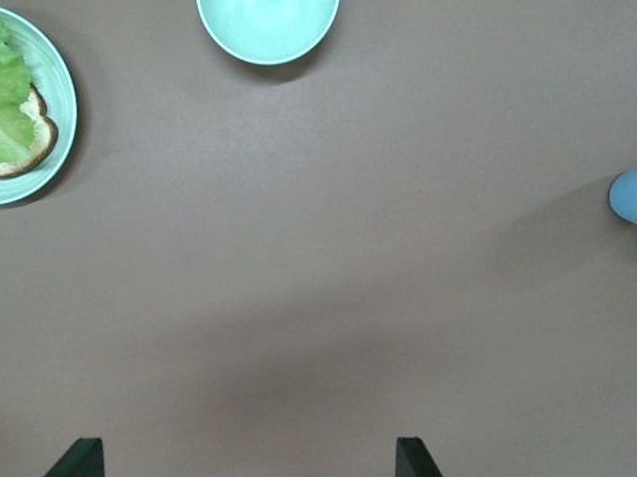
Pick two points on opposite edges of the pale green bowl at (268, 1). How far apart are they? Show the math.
True size ≈ 13.1 cm
Edge pixels: (198, 7), (337, 7)
Size in the image = 337 - 198 = 139 px
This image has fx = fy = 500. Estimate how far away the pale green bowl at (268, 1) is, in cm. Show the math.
Distance from the camera = focal length * true size / size in the image = 500 * 13.1 / 139 = 47.1 cm
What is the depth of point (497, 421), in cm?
57.3
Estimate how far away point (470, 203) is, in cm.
53.6
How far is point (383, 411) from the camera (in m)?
0.57
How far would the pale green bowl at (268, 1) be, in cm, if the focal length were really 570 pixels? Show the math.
Distance from the camera = focal length * true size / size in the image = 570 * 13.1 / 139 = 53.7 cm
